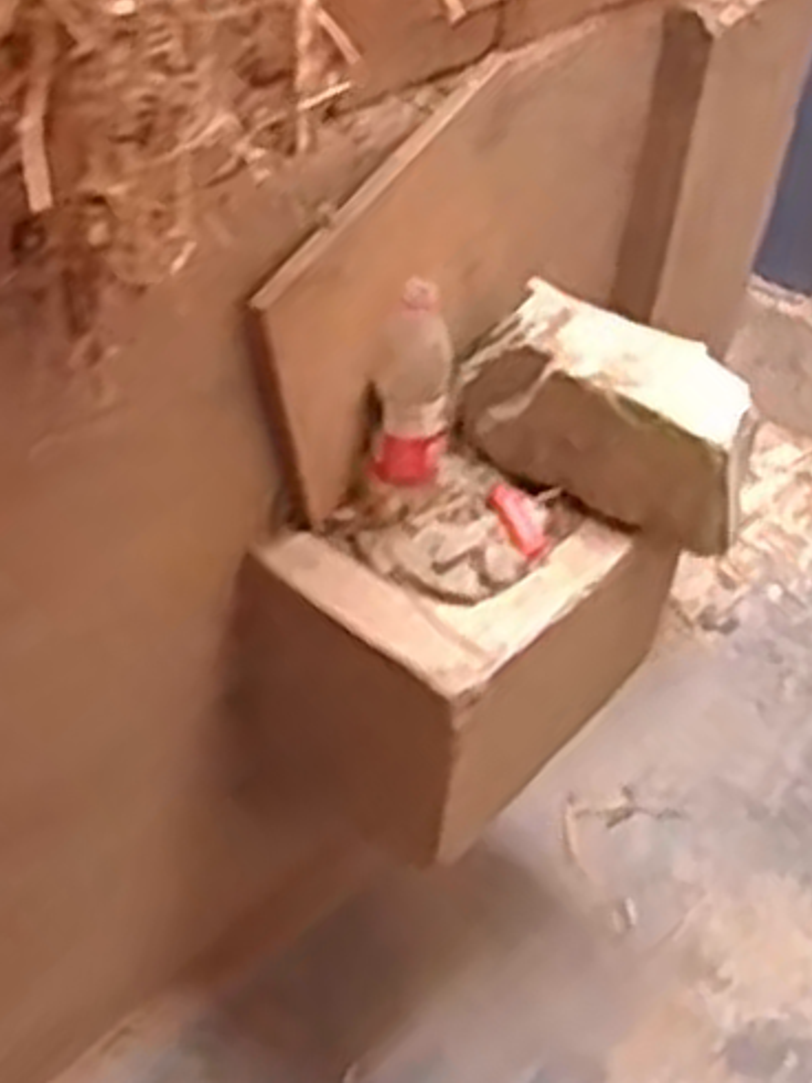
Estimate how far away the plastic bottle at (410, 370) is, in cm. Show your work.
Edges: (422, 279), (402, 489)
True size ≈ 18.8 cm
Apparent size = √((422 - 402)² + (489 - 279)²) = 211 px
Focal length ≈ 1560 px
Depth = focal length × true size / apparent size = 1560 × 18.8 / 211 = 139.0 cm
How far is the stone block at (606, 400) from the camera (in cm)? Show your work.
Edges: (458, 366), (743, 481)
True size ≈ 28.5 cm
Apparent size = √((743 - 458)² + (481 - 366)²) = 307 px
Depth = focal length × true size / apparent size = 1560 × 28.5 / 307 = 144.8 cm
